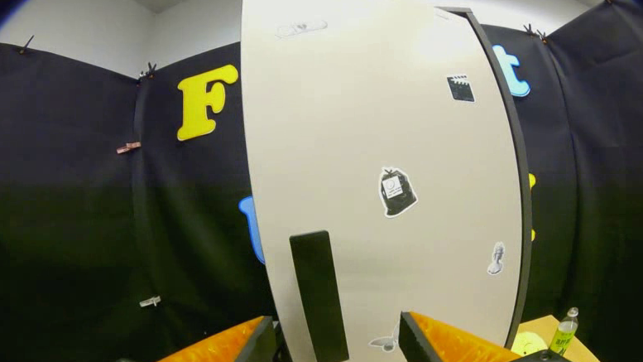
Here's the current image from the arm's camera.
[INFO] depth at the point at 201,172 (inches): 33.0
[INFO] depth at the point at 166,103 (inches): 34.1
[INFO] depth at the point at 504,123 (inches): 11.2
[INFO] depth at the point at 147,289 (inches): 30.1
